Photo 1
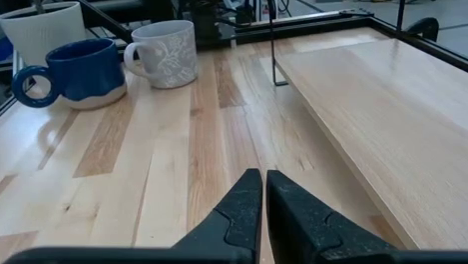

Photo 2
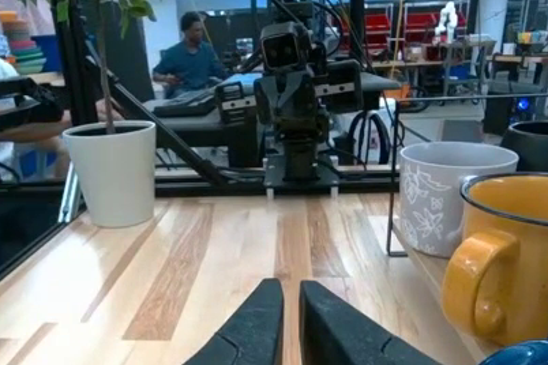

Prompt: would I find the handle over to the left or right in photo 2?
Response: right

